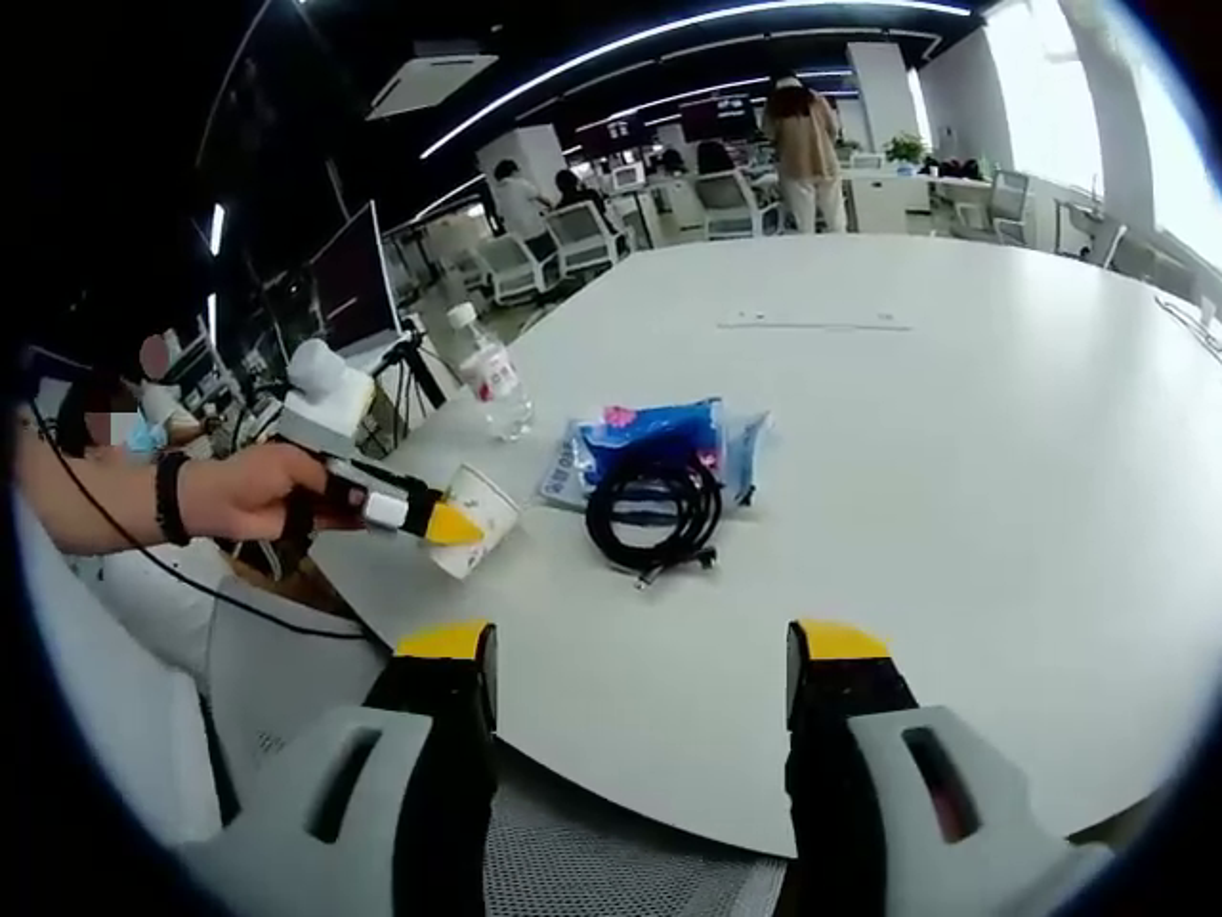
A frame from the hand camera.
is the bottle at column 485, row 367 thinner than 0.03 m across no
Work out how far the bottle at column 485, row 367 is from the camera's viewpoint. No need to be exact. 43 cm
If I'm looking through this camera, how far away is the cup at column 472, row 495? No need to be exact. 30 cm
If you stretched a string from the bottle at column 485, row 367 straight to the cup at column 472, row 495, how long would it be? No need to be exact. 18 cm
